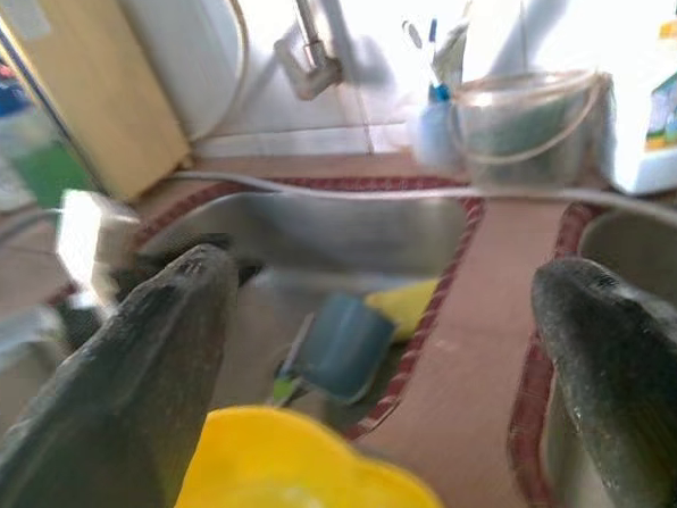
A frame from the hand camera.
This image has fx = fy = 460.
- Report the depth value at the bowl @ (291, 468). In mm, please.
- about 190 millimeters
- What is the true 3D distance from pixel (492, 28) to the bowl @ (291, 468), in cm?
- about 41.7 centimeters
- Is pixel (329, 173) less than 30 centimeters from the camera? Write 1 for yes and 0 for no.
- 0
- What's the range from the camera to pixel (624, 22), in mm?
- about 308 millimeters
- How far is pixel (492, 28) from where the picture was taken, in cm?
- about 42.6 centimeters
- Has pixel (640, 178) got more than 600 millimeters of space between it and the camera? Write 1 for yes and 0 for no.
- 0
